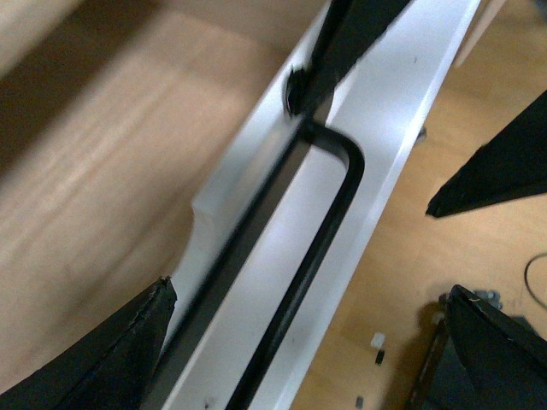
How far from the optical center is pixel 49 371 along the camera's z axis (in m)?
0.065

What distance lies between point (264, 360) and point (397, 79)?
328 millimetres

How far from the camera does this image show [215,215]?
0.111m

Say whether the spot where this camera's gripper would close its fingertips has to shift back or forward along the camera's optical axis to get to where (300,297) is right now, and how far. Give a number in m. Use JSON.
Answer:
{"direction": "forward", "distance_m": 0.024}

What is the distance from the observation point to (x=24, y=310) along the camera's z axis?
0.200 metres

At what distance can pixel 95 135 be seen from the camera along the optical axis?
23.2cm

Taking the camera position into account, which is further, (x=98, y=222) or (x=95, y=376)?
(x=98, y=222)

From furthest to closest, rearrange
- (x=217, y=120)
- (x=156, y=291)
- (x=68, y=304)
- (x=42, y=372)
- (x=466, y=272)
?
1. (x=466, y=272)
2. (x=217, y=120)
3. (x=68, y=304)
4. (x=156, y=291)
5. (x=42, y=372)

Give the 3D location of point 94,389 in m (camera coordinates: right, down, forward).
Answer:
(-0.035, 0.036, 0.067)

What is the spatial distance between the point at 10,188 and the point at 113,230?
75 mm

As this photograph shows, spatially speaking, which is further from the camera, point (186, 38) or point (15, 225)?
point (186, 38)

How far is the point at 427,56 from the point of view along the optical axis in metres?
0.361

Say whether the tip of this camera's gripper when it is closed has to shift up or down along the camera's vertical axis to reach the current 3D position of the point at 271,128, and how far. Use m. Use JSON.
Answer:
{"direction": "up", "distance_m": 0.050}

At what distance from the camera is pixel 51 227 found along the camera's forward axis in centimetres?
21.2

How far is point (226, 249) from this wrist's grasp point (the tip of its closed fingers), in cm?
3.8

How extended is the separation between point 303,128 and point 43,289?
0.597 feet

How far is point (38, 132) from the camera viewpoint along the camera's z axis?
0.233 meters

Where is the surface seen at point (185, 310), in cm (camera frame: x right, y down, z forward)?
(-3.1, 3.6, 12.0)

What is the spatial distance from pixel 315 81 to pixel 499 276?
987 millimetres

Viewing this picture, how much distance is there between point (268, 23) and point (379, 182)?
16.1cm

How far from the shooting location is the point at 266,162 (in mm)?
128

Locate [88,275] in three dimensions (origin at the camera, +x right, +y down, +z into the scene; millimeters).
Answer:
(-112, 40, 205)

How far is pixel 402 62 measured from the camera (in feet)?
1.186

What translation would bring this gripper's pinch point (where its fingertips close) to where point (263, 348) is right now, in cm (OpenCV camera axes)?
(-1.2, 2.8, 1.9)

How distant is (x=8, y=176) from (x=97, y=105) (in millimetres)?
73

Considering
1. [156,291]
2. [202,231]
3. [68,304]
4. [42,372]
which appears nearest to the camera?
[42,372]

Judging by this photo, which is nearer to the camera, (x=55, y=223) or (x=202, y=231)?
(x=202, y=231)
